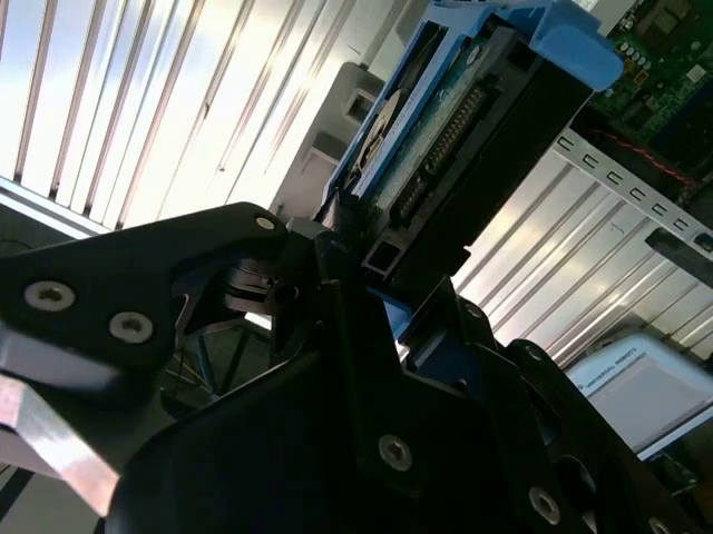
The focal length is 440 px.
**Question:** Order point [171, 488] and point [213, 117] by distance to the camera: which is closest? Tell me briefly.
**Answer:** It's point [171, 488].

**Question:** Order point [284, 425] and point [329, 168] by distance to the camera: which is closest? Tell me briefly.
**Answer:** It's point [284, 425].

**Question:** Order point [341, 35] and point [702, 362] by distance to the camera: which is closest? Tell me briefly.
**Answer:** It's point [341, 35].

**Question:** How far away from the viewer does point [228, 17] sit? Tell me briefly.
**Answer:** 40.8 centimetres, roughly.

